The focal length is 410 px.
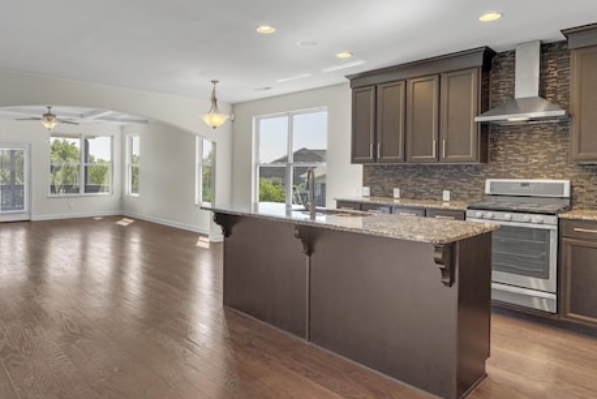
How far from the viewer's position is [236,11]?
316 centimetres

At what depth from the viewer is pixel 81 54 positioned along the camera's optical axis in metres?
4.25

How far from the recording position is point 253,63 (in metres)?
4.75

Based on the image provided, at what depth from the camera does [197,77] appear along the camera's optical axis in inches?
215

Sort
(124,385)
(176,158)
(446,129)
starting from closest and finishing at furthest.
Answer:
(124,385) < (446,129) < (176,158)

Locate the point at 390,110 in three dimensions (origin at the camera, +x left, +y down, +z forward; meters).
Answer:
(-1.13, -1.12, 5.15)

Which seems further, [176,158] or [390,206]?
[176,158]

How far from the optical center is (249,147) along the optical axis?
290 inches

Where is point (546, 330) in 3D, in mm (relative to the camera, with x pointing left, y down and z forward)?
(-2159, 1133, 3907)

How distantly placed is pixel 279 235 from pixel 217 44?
205 centimetres

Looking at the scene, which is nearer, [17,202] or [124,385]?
[124,385]

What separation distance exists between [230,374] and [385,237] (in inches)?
54.5

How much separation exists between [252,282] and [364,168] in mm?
2659

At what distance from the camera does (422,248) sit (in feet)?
8.73

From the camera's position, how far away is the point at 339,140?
5.99 m

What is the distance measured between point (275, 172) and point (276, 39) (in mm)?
3328

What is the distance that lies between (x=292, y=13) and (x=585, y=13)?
2.36m

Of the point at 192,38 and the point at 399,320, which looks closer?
the point at 399,320

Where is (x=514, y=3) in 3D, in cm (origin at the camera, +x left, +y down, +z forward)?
(-163, -150, 317)

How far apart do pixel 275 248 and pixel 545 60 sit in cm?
331

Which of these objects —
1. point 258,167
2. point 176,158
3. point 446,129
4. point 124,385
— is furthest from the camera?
point 176,158

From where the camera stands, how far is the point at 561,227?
3.79m

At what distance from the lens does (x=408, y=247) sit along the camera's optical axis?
273 centimetres
